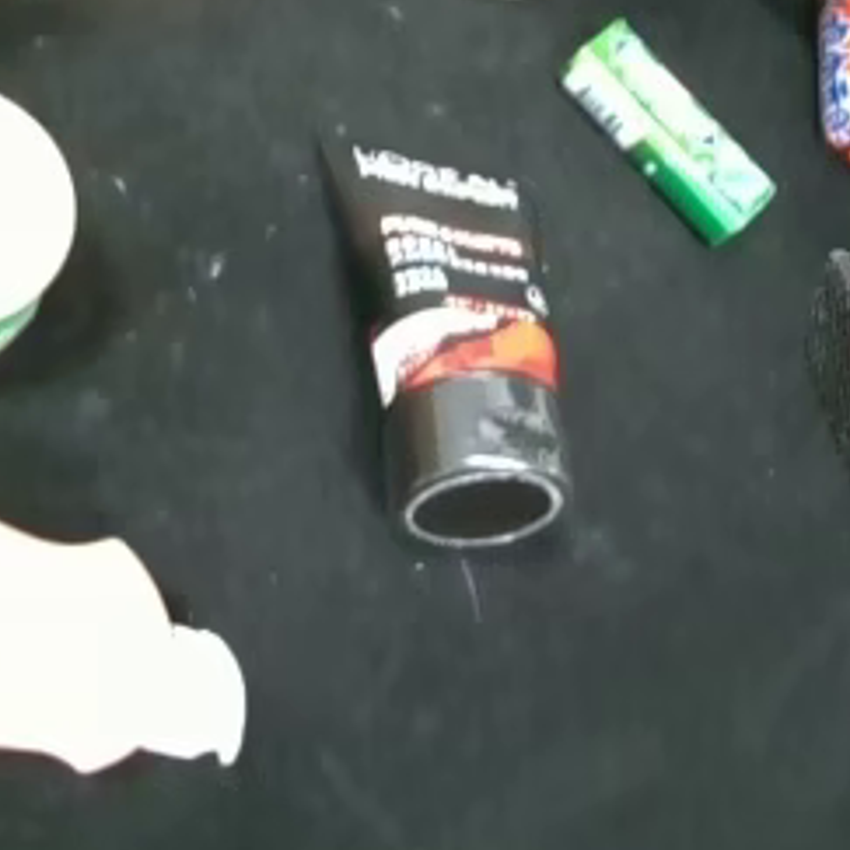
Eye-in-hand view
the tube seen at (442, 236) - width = 0.049 m
